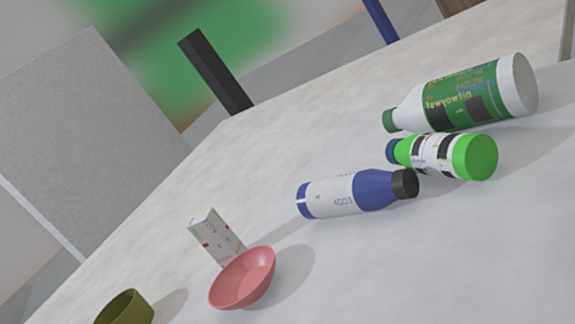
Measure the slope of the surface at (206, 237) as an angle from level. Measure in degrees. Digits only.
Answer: 90
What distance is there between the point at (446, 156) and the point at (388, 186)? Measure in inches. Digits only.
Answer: 2.4
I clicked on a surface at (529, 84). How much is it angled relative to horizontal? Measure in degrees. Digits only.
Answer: 90
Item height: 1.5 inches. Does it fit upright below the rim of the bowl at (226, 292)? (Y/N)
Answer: N
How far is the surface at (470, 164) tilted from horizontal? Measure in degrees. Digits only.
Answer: 90
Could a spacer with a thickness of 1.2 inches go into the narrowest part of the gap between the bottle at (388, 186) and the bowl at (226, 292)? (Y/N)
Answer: Y
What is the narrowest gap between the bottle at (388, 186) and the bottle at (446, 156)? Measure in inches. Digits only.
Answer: 0.3
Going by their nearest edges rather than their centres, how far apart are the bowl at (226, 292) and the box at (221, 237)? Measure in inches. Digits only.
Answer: 0.9
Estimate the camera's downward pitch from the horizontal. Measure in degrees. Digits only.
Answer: 19
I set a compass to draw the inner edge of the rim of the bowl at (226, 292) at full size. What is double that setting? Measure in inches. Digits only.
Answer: 3.3
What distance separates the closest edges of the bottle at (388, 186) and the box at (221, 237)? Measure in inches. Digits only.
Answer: 3.8
